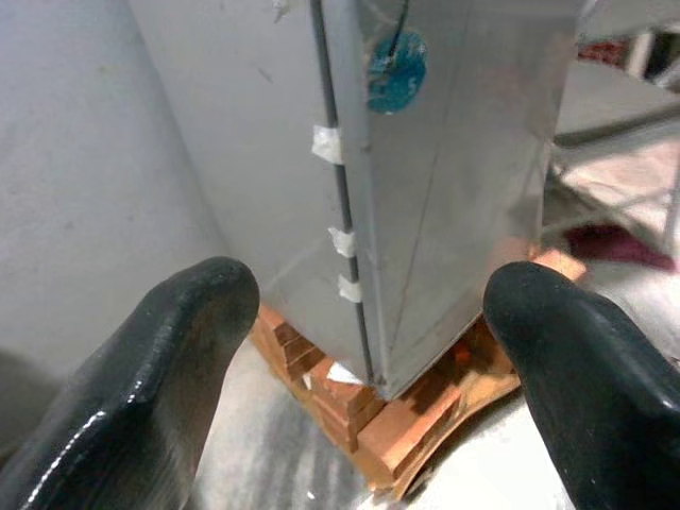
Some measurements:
What's the camera depth reading for the spot at pixel (646, 311), in mm? Digits only. Answer: 975
Is the spot at pixel (455, 418) less than 2000 millimetres from the camera? Write 1 for yes and 0 for no. Answer: 1
Does the spot at pixel (217, 238) appear closer to the camera than the spot at pixel (112, 64) in this picture? Write 1 for yes and 0 for no. Answer: 0
Let me know how far beyond the spot at pixel (55, 103) the spot at pixel (621, 140) sits along the viewing direction. In mm, please. Digits only. Answer: 223
What is the depth value of the spot at pixel (18, 142), in mm? Digits only. Answer: 626
